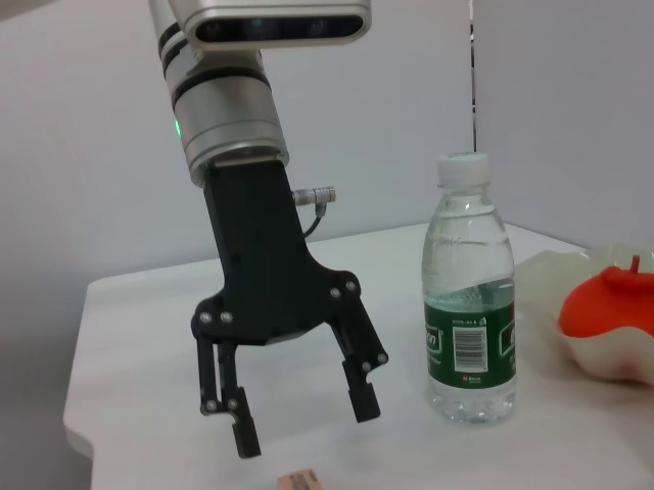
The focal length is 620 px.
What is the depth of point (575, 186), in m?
0.772
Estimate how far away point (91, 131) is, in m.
0.807
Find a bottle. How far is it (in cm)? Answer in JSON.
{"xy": [469, 327], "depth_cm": 39.6}
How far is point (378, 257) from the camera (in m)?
0.823
